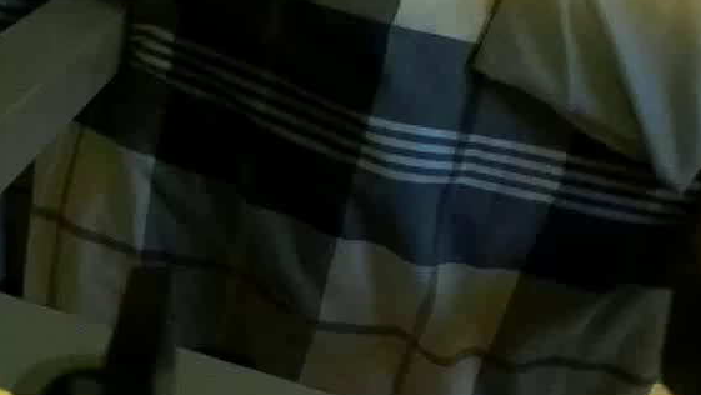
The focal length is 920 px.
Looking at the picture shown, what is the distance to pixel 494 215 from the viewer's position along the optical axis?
683 millimetres

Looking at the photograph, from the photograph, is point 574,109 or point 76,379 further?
point 574,109

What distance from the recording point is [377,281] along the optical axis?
2.233 ft

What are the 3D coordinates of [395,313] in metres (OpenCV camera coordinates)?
(0.032, 0.087, 0.696)

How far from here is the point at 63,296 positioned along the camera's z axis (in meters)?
0.727

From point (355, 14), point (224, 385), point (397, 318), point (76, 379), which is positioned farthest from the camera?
point (397, 318)

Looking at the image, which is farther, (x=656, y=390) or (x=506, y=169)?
(x=656, y=390)

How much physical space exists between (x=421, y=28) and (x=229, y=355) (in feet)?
1.015

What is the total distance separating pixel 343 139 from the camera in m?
0.634

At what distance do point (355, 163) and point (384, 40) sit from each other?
0.086 meters

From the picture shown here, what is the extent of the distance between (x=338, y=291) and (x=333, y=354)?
5.8 cm

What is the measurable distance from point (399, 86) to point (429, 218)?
102 mm

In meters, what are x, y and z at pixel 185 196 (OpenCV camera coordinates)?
(-0.126, 0.000, 0.687)

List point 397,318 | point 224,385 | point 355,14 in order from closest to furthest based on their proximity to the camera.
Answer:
point 224,385
point 355,14
point 397,318

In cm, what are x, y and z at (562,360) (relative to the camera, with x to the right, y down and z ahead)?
(16.9, 13.2, 76.2)

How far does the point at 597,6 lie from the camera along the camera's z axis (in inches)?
24.00

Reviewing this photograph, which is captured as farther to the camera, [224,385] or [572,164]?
[572,164]

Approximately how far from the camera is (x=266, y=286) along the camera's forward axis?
0.699 m

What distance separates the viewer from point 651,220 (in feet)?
2.320

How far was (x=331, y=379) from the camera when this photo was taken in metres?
0.720

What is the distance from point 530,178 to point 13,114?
371 mm

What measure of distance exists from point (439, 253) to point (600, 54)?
176 mm

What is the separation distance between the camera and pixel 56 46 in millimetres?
558
